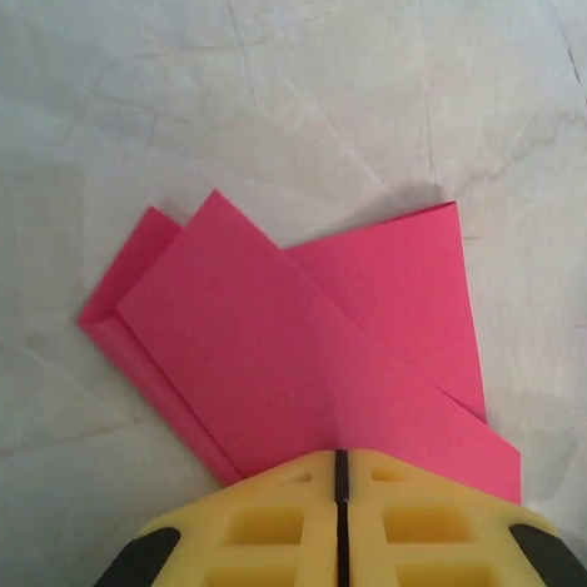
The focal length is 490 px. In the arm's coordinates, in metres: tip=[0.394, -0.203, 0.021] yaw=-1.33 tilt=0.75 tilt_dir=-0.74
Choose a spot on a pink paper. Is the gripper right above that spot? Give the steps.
Pink paper: pixel (282, 377)
Where the gripper would land: (333, 469)
Error right in the image ≈ -0.012 m
Error up in the image ≈ 0.022 m
Image right, in the arm's axes = (cos(yaw), sin(yaw)) = (cos(-1.33), sin(-1.33)) = (0.238, -0.971)
Image up, in the arm's axes = (-sin(yaw), cos(yaw)) = (0.971, 0.238)
Move = error right * image right + error up * image up = -0.012 * (0.238, -0.971) + 0.022 * (0.971, 0.238) = (0.019, 0.017) m
New position = tip + move = (0.394, -0.203) + (0.019, 0.017) = (0.413, -0.186) m
Distance to move = sqrt(0.019^2 + 0.017^2) = 0.025 m
Lined up (within 0.02 m)? 0.025 >= 0.02, so no
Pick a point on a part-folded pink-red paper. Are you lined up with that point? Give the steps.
Part-folded pink-red paper: pixel (273, 354)
Where the gripper would land: (333, 469)
Error right in the image ≈ -0.014 m
Error up in the image ≈ 0.025 m
Image right, in the arm's axes = (cos(yaw), sin(yaw)) = (cos(-1.33), sin(-1.33)) = (0.238, -0.971)
Image up, in the arm's axes = (-sin(yaw), cos(yaw)) = (0.971, 0.238)
Move = error right * image right + error up * image up = -0.014 * (0.238, -0.971) + 0.025 * (0.971, 0.238) = (0.021, 0.020) m
New position = tip + move = (0.394, -0.203) + (0.021, 0.020) = (0.415, -0.183) m
Distance to move = sqrt(0.021^2 + 0.020^2) = 0.029 m
Lined up (within 0.02 m)? 0.029 >= 0.02, so no
